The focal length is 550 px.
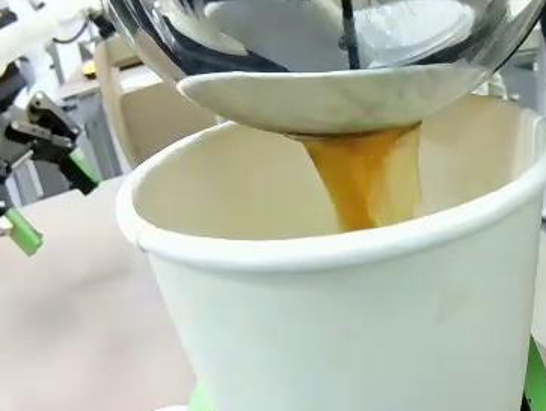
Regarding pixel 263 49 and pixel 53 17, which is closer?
pixel 263 49

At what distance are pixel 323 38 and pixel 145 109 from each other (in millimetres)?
440

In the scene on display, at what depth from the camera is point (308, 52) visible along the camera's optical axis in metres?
0.085

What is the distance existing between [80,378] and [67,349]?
0.050 m

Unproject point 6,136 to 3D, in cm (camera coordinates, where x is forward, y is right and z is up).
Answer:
(42.1, -22.3, 5.7)

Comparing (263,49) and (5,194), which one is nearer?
(263,49)

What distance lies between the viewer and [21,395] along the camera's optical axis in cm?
39.5

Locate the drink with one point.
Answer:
(362,176)

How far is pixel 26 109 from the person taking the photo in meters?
0.448

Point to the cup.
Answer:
(350, 342)

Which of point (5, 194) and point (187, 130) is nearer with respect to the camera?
point (5, 194)

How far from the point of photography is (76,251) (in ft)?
2.044

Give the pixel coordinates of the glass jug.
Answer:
[320,8]

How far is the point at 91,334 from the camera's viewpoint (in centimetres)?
45.6

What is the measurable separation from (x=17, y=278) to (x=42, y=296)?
0.077 metres

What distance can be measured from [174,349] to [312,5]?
0.373m

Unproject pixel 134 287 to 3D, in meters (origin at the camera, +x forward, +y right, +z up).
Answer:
(0.516, -0.134, -0.078)

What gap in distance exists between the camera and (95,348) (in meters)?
0.438

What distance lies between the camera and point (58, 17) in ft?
1.295

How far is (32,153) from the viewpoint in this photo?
0.445 metres
